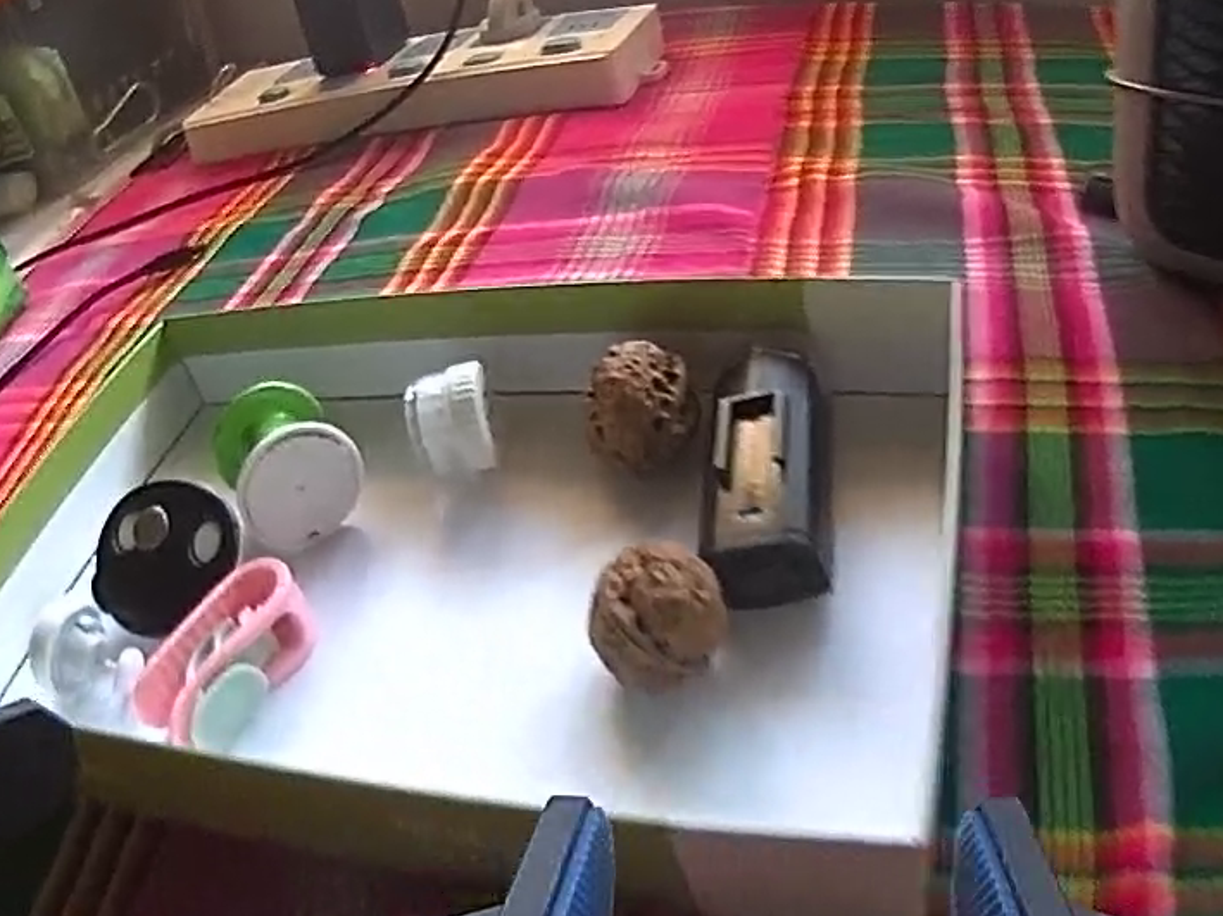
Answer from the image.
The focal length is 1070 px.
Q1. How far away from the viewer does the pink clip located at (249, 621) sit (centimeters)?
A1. 21.2 centimeters.

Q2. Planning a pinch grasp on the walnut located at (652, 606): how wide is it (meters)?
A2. 0.027 meters.

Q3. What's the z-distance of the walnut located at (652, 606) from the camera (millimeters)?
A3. 195 millimeters.

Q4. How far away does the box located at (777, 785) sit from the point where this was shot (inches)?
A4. 7.6 inches.

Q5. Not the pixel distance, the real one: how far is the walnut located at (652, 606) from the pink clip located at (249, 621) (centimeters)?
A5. 9.4 centimeters.

